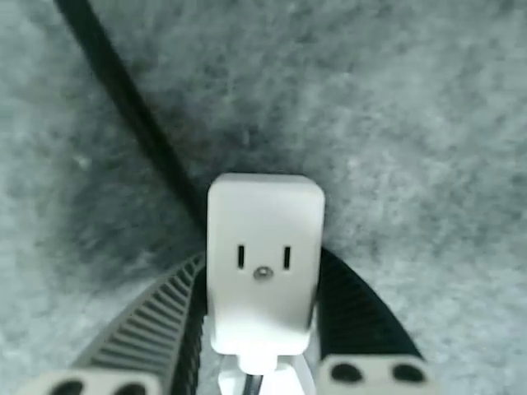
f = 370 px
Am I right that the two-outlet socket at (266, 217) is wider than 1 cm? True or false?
true

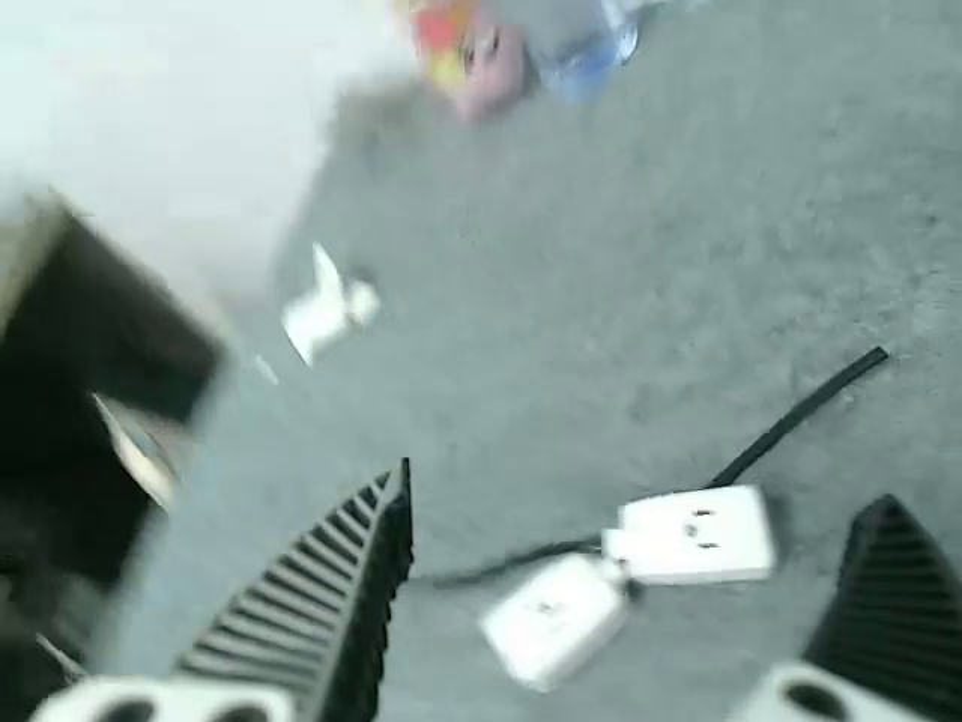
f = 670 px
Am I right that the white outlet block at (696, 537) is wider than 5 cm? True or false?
false

